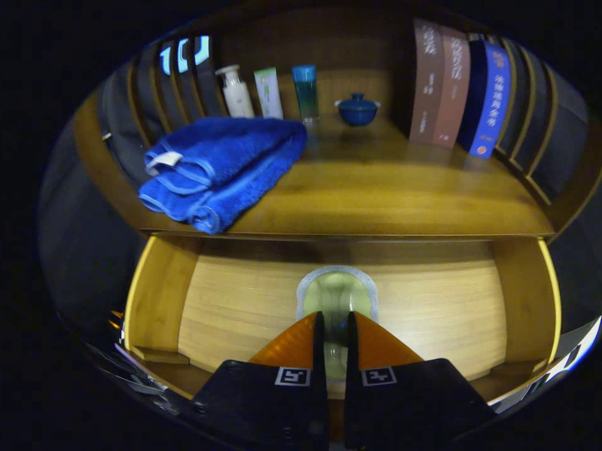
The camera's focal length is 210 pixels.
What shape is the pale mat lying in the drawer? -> It looks round.
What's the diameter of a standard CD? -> 12 cm
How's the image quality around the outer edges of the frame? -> Dark, with fisheye distortion
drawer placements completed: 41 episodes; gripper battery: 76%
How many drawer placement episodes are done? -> 41 episodes
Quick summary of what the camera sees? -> A gripper reaches over an open wooden drawer with a clear object between its fingers, below a shelf holding a blue towel, bottles, a small lidded pot and thick books.
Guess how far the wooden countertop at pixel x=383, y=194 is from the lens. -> Maybe 18.3 cm.
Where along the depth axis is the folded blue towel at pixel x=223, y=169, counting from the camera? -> Around 17.1 cm.
